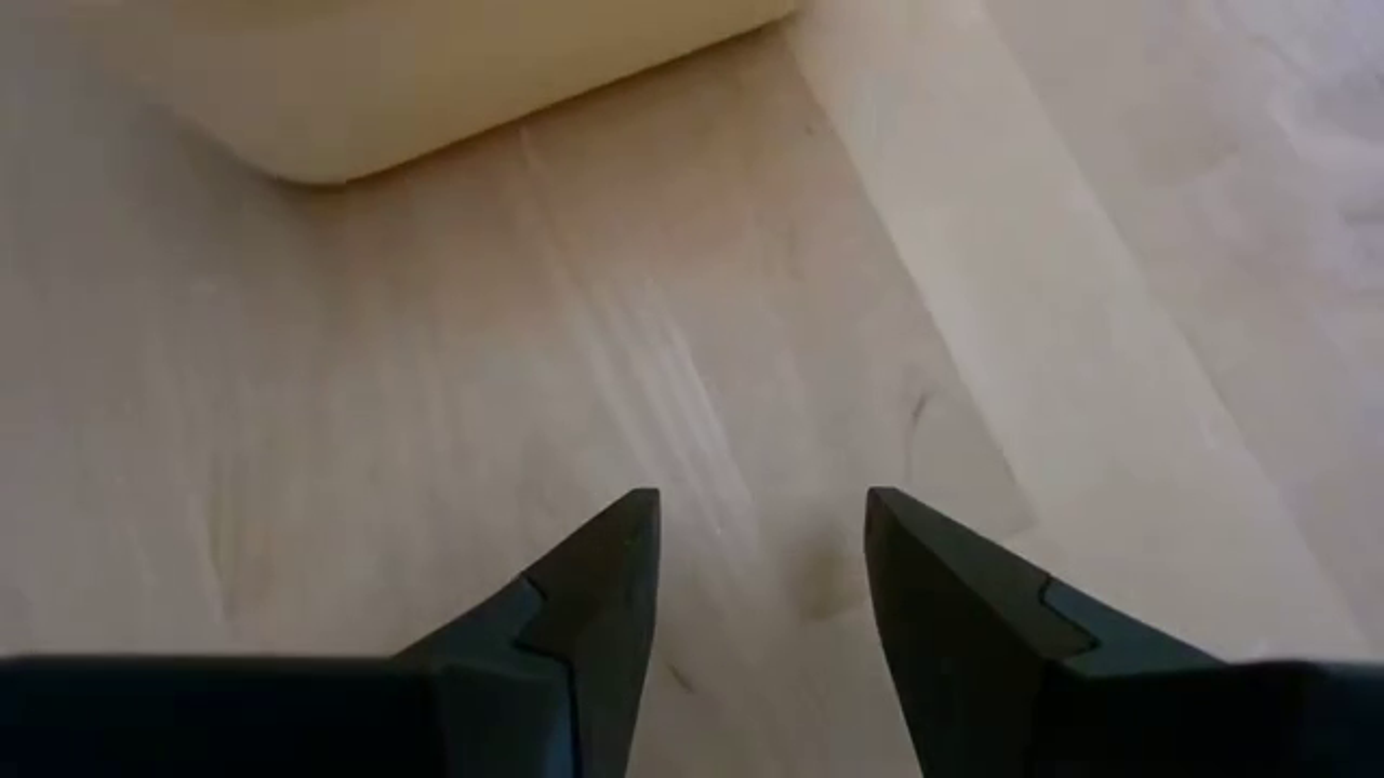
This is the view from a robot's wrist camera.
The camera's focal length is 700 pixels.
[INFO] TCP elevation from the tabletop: 1.8 cm.
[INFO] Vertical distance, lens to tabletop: 12.8 cm.
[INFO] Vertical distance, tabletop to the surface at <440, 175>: 0.0 cm.
